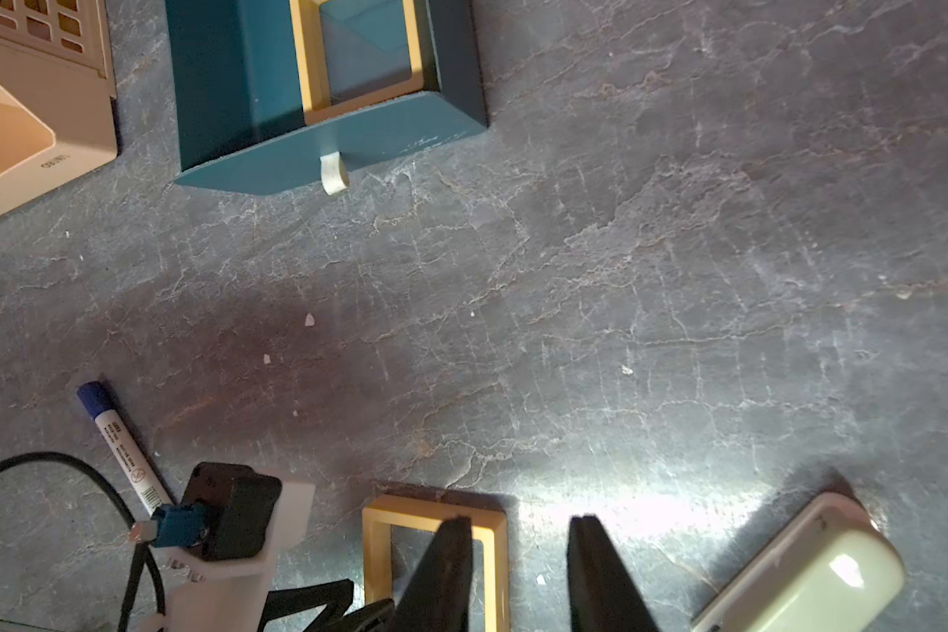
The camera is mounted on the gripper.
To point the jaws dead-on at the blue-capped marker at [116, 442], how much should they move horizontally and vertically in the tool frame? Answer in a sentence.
To line the gripper up with the blue-capped marker at [116, 442] in its own frame, it should move 32.6 cm left and 19.7 cm down.
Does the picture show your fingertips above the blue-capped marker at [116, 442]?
No.
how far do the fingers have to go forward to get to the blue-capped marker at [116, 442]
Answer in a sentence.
To be level with the blue-capped marker at [116, 442], the gripper must still advance 22.3 cm.
